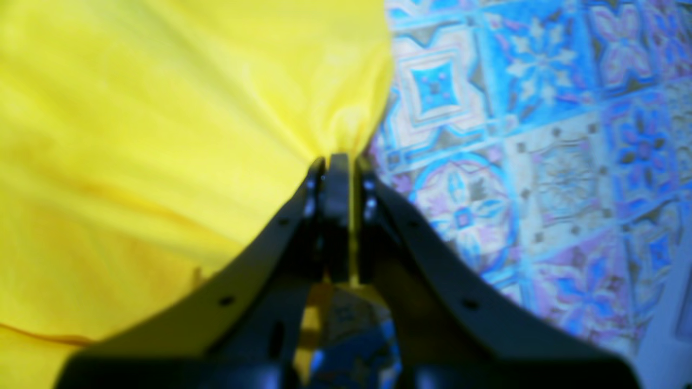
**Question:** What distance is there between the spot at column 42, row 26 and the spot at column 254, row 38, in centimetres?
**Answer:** It's about 9.0 cm.

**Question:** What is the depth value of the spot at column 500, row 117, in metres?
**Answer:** 0.204 m from the camera.

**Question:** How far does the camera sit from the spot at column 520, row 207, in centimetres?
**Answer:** Depth: 20.8 cm.

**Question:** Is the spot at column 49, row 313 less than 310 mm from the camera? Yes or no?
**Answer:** Yes

